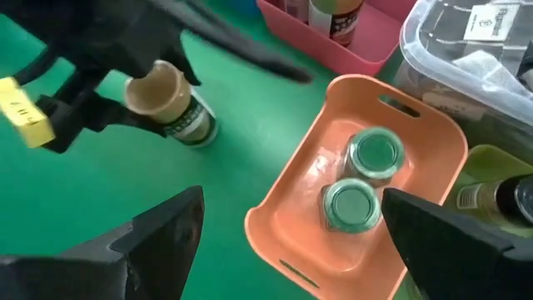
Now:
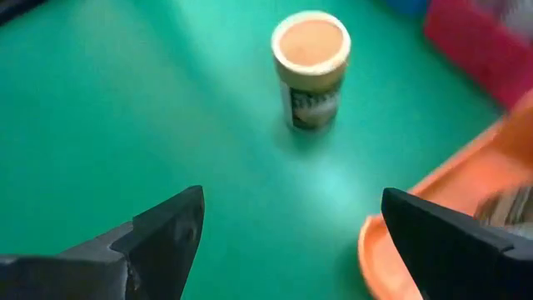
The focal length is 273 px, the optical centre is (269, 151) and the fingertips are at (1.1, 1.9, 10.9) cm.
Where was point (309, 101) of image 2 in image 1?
[175, 128]
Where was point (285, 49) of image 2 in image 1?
[133, 102]
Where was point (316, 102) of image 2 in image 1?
[181, 127]
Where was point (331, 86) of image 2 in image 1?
[186, 110]
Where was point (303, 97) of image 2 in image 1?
[170, 128]
